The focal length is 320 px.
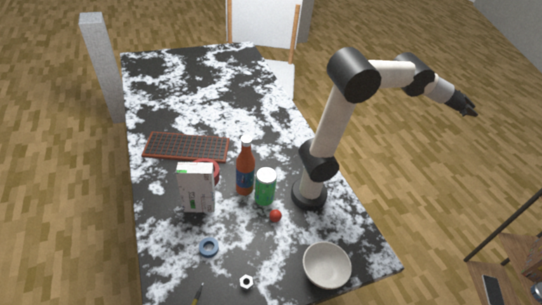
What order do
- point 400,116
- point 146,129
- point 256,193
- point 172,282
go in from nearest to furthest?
point 172,282, point 256,193, point 146,129, point 400,116

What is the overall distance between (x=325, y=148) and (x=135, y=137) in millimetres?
751

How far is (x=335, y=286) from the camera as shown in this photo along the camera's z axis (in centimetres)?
81.7

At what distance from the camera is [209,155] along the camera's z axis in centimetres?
115.1

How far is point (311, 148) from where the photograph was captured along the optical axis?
0.905m

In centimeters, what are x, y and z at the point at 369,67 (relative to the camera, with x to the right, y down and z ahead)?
(21.7, -18.6, 69.4)

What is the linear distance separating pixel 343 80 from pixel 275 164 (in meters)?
0.525

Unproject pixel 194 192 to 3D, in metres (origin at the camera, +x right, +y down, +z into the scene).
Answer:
(-0.224, 0.118, 0.928)

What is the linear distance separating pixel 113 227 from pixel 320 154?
123.6 centimetres

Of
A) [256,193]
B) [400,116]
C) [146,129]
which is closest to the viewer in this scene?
[256,193]

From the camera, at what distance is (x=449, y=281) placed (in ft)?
5.062

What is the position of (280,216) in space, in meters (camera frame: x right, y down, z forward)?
(0.030, 0.199, 0.977)

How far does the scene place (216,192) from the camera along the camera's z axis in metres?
1.058

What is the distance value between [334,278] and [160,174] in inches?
25.87

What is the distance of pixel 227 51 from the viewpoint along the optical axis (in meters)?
1.742

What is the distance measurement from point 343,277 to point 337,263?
1.95 inches

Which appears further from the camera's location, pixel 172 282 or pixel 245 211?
pixel 245 211

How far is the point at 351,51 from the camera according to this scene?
74.0 centimetres

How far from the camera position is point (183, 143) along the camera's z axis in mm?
1186

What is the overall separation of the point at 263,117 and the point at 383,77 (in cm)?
65.7

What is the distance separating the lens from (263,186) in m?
0.961

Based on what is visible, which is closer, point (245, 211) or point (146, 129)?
point (245, 211)

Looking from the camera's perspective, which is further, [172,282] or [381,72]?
[172,282]
